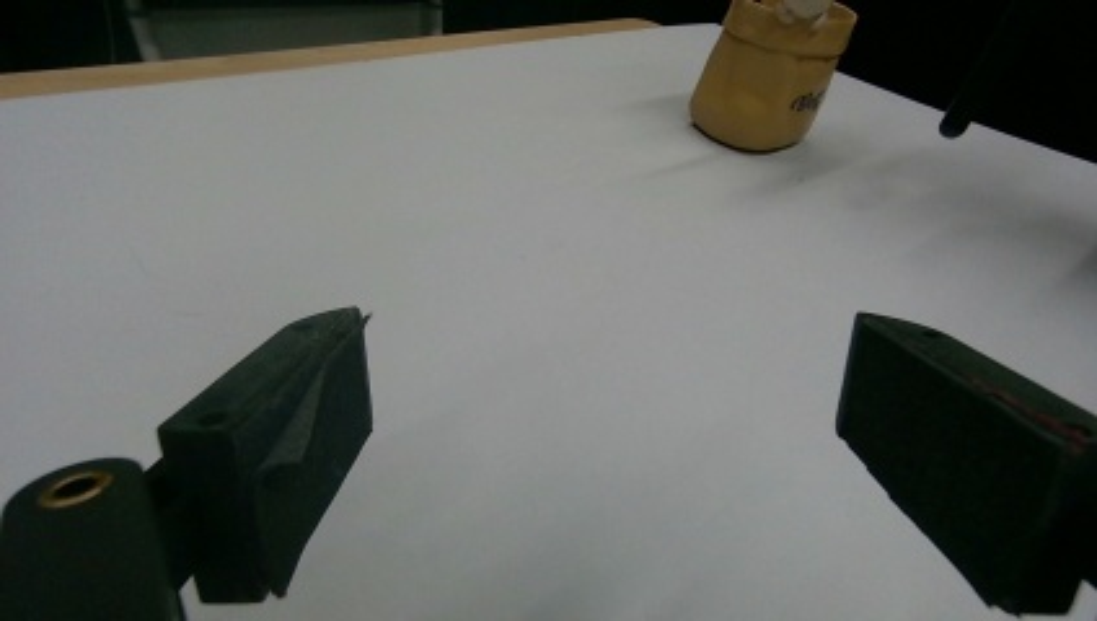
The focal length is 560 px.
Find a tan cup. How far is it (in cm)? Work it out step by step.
Position in the image: (756, 102)
Edges: (716, 46), (823, 92)
Apparent span = sqrt((823 - 716)^2 + (92 - 46)^2) = 116 px
True span: about 7.0 cm
Depth = focal length * true span / apparent span = 560 * 7.0 / 116 = 33.8 cm
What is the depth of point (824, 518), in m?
0.164
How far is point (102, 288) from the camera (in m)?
0.196
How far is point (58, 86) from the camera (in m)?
0.347
